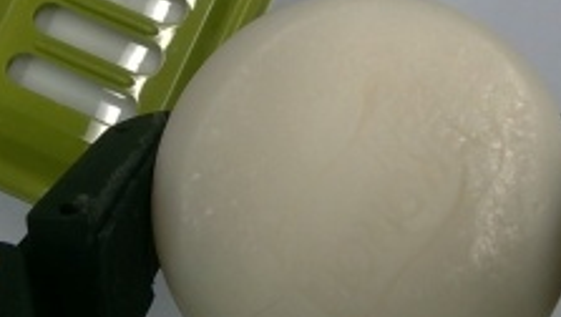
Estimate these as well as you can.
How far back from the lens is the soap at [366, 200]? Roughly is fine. 73 millimeters
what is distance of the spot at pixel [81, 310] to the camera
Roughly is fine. 71 millimeters
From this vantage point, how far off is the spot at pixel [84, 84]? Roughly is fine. 171 millimeters
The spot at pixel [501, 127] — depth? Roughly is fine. 73 millimeters
